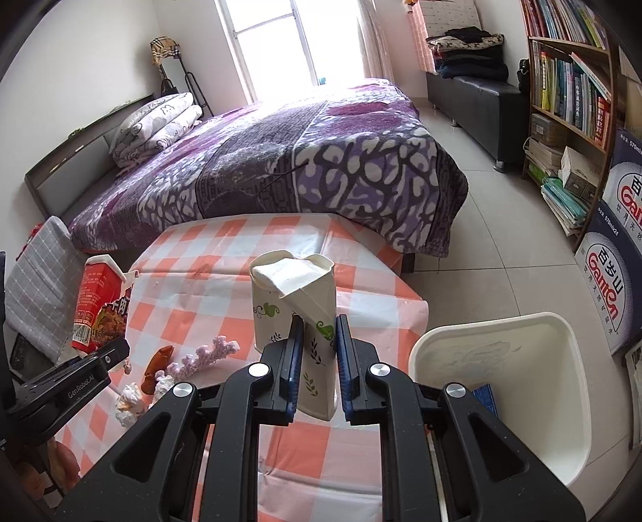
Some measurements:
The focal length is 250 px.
Operator: Could you estimate how far the surface at 320,62 is from the camera?
Robot: It's about 1815 millimetres away.
Operator: How far does the surface at 320,62 sit from the surface at 478,91?
Robot: ~1708 millimetres
Operator: how far is it the surface at 323,369 to the surface at 251,125
Robot: About 856 millimetres apart.
Operator: Please tell me the depth of the surface at 378,116 as seen from the camera.
Robot: Roughly 510 millimetres from the viewpoint.
Operator: I want to know how far the surface at 323,369 is from the camera.
Robot: Around 112 millimetres.
Operator: From the camera's point of view, is the surface at 398,96 or the surface at 438,392 farther away?
Robot: It would be the surface at 398,96.
Operator: Please tell me the depth of the surface at 251,125 as seen from the camera.
Robot: Somewhere near 743 millimetres.
